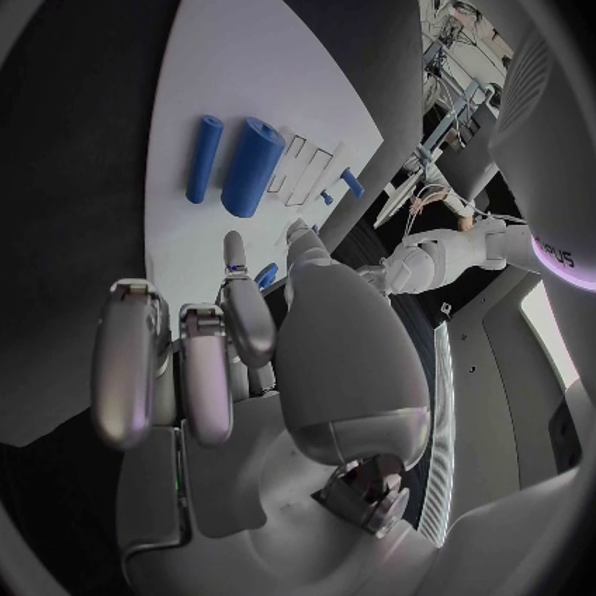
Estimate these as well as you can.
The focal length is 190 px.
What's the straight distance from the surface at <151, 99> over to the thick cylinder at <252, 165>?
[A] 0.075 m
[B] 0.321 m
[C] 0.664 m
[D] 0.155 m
A

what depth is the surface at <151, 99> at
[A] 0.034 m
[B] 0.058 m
B

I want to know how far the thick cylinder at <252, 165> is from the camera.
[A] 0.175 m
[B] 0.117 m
B

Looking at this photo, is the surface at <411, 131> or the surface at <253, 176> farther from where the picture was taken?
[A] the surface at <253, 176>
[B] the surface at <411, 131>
B

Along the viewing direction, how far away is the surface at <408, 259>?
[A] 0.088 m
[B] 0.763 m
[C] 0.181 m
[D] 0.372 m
D

